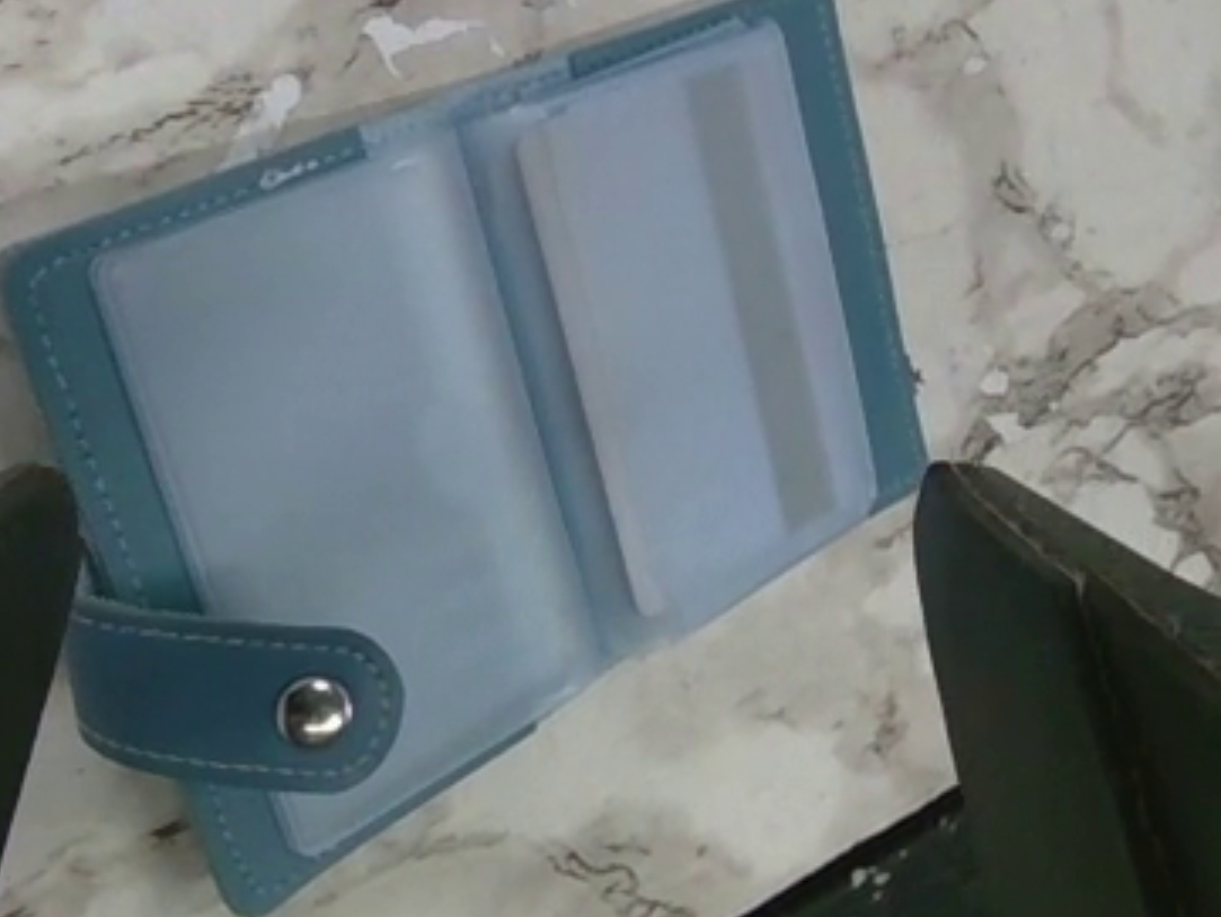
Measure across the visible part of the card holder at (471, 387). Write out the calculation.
True size ≈ 10.0 cm
Opposite edges: (371, 122), (574, 693)
Size in the image = sqrt((574 - 371)^2 + (693 - 122)^2) = 606 px
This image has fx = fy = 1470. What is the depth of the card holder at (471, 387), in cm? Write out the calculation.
Depth = focal length * true size / size in the image = 1470 * 10.0 / 606 = 24.3 cm
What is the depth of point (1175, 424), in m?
0.350
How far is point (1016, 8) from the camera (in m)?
0.308
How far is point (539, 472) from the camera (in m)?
0.238
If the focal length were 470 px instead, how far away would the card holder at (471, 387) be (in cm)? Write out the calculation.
Depth = focal length * true size / size in the image = 470 * 10.0 / 606 = 7.8 cm
